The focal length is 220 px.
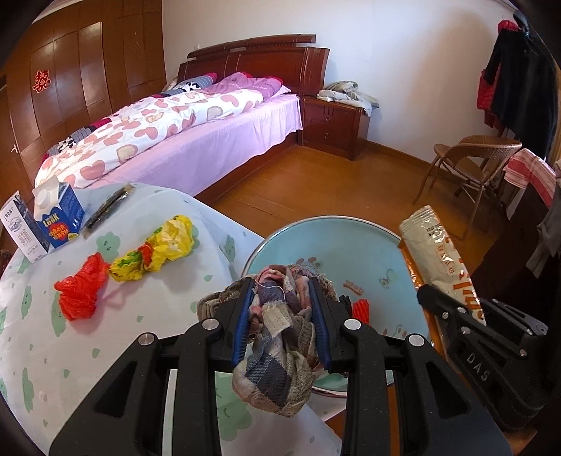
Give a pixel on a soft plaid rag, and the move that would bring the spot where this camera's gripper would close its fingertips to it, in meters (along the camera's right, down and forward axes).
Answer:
(277, 351), offset (-0.001, 0.015, -0.051)

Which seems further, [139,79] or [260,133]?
[139,79]

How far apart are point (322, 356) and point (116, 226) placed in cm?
31.8

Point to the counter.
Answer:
[105, 351]

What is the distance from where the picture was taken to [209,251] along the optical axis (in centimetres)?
22.2

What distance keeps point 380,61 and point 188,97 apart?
1620 millimetres

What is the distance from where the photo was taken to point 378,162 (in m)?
1.713

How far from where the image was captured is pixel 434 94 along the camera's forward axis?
122.0cm

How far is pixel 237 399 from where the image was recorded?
0.123 metres

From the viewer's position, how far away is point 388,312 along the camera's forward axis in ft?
0.927

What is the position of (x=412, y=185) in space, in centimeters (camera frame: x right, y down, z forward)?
(105.0, -36.0, 147.2)

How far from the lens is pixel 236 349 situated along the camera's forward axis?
73 millimetres

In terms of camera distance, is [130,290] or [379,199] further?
[379,199]

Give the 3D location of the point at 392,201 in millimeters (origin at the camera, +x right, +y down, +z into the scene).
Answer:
(754, -201, 1318)

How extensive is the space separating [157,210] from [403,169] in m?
1.947

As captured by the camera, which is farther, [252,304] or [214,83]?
[214,83]

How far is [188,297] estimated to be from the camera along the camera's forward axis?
7.04 inches

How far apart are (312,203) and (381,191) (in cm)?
54.0

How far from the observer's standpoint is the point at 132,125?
2.757ft
